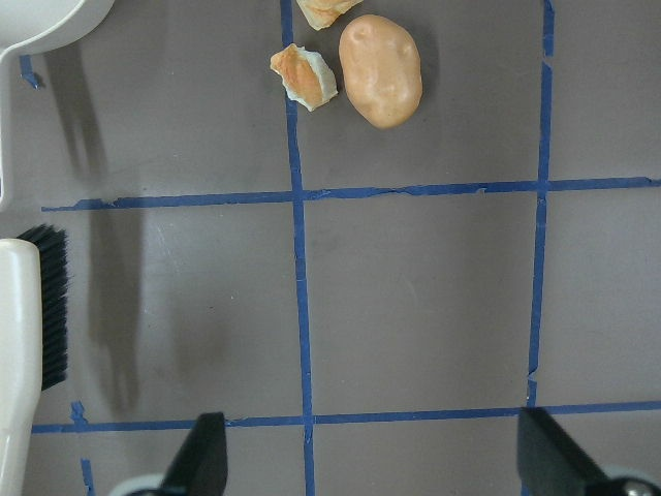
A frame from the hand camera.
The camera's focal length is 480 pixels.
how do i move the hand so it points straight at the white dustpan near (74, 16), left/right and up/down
Left 22.0 centimetres, up 21.8 centimetres
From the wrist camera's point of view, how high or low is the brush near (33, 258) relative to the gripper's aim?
Up 2.2 centimetres
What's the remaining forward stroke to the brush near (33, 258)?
24.4 centimetres
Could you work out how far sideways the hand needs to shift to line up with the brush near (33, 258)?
Left 26.3 centimetres
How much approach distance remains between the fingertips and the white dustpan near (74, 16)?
24.8 centimetres
